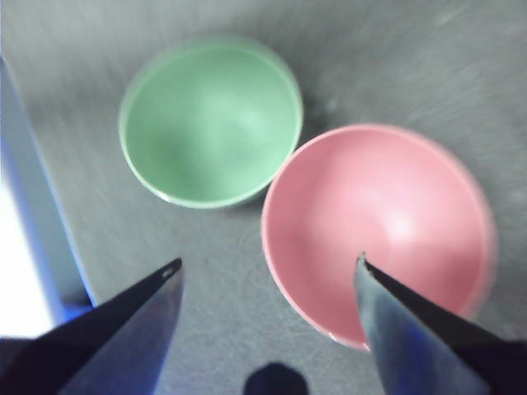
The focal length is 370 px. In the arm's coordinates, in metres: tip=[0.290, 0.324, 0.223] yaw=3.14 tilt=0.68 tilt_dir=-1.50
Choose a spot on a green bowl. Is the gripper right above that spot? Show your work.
Green bowl: at (211, 114)
Going straight down, the gripper lands at: (280, 295)
Offset right in the image ~ -0.067 m
Offset up in the image ~ 0.170 m
Image right, in the arm's axes = (cos(yaw), sin(yaw)) = (cos(3.14), sin(3.14)) = (-1.000, 0.002)
Image up, in the arm's axes = (-sin(yaw), cos(yaw)) = (-0.002, -1.000)
Move = offset right * image right + offset up * image up = -0.067 * (-1.000, 0.002) + 0.170 * (-0.002, -1.000) = (0.067, -0.170) m
Goal = tip + move = (0.290, 0.324) + (0.067, -0.170) = (0.357, 0.154) m
Length of the move = sqrt(0.067**2 + (-0.170)**2) = 0.183 m
Lined up (within 0.02 m)? 0.183 >= 0.02, so no
